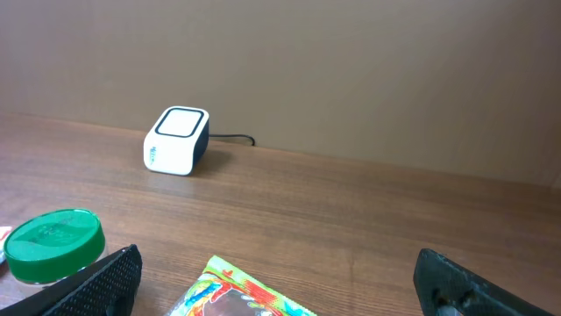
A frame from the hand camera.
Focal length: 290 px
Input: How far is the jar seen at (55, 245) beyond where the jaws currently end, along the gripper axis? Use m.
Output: Something like 0.100 m.
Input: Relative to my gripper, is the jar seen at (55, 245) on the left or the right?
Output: That's left.
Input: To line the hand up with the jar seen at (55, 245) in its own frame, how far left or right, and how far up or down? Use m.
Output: The alignment correction needed for the jar seen at (55, 245) in the gripper's frame is 0.176 m to the left and 0.084 m down.
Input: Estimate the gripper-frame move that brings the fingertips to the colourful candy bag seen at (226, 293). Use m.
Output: Move the gripper 0.046 m to the left, 0.143 m down and 0.106 m forward.
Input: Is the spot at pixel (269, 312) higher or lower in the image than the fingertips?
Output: The spot at pixel (269, 312) is lower in the image.
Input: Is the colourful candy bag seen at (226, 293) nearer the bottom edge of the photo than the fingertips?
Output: Yes.
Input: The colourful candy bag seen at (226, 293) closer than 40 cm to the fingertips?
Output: yes
